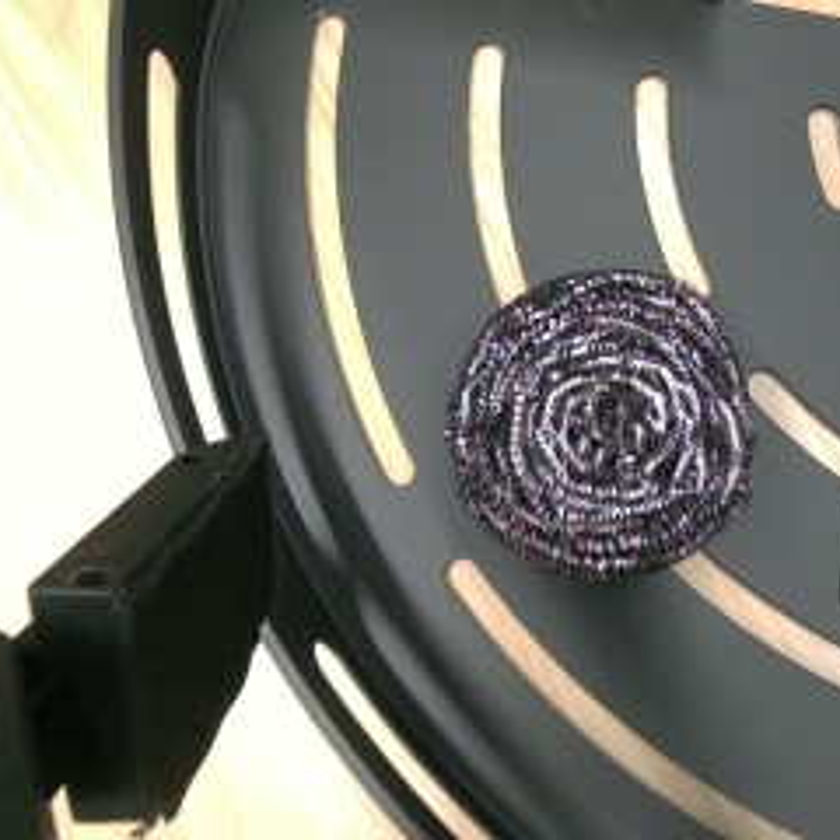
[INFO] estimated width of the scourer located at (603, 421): 5.4 cm
